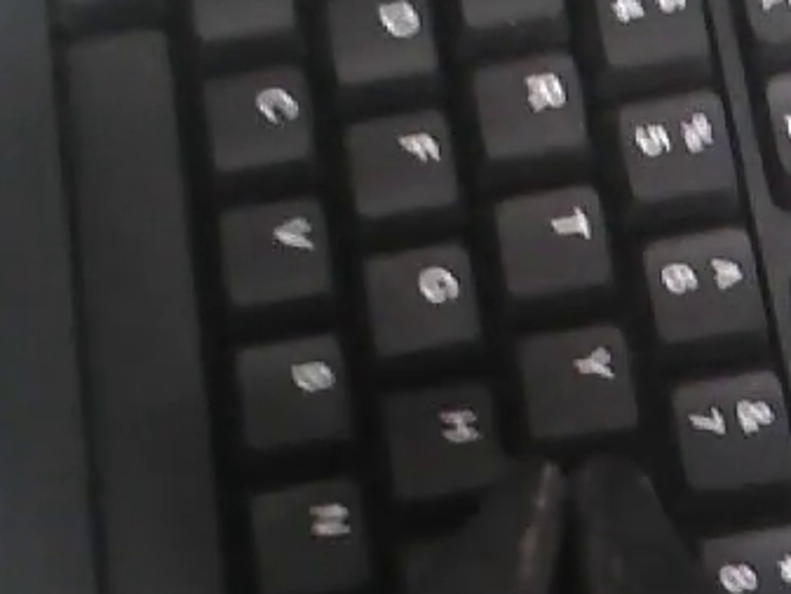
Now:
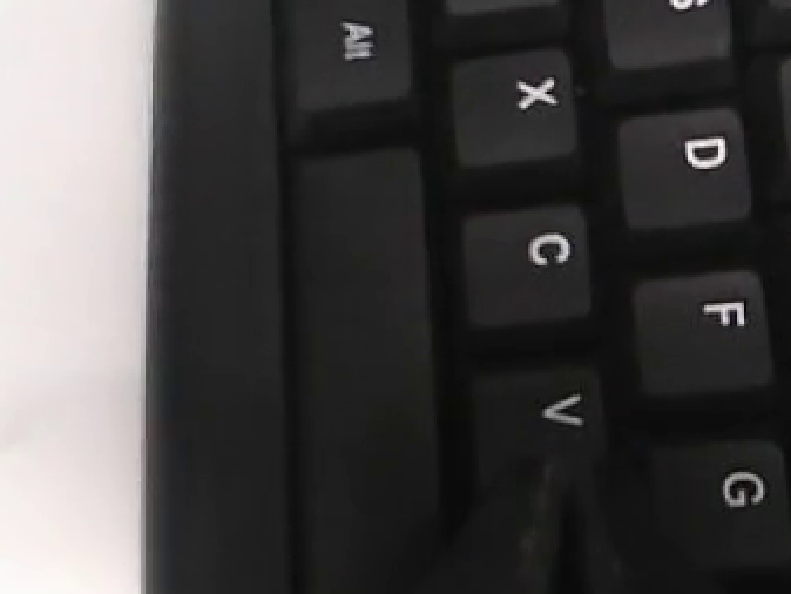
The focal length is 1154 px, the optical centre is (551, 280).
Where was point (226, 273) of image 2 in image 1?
[2, 139]
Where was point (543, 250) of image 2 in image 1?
[267, 103]
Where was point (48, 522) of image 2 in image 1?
out of view
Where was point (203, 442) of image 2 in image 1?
out of view
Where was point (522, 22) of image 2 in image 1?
out of view
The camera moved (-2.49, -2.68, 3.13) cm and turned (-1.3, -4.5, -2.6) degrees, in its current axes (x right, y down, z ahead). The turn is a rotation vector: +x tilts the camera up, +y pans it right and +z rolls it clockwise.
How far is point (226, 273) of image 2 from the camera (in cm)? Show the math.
Match in image 1: (2, 139)
Lens distortion: small
Corrected for the turn = (2, 139) rotated by (1.3, 4.5, 2.6) degrees = (115, 95)
Disparity in y = 95 - 273 = -178 px
Pixels from centre = 95 - 280 = -185 px
Depth = (focal length * move down - pixels from centre * move ahead) / disparity = (1154 * (-2.68) - (-185) * 3.13) / (-178) = (-3092.72 - (-579.05)) / (-178) = -2513.67 / (-178) = 14.1 cm
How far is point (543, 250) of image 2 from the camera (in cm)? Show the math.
Match in image 1: (267, 103)
Lens distortion: small
Corrected for the turn = (267, 103) rotated by (1.3, 4.5, 2.6) degrees = (369, 69)
Disparity in y = 69 - 250 = -181 px
Pixels from centre = 69 - 280 = -211 px
Depth = (focal length * move down - pixels from centre * move ahead) / disparity = (1154 * (-2.68) - (-211) * 3.13) / (-181) = (-3092.72 - (-660.43)) / (-181) = -2432.29 / (-181) = 13.4 cm
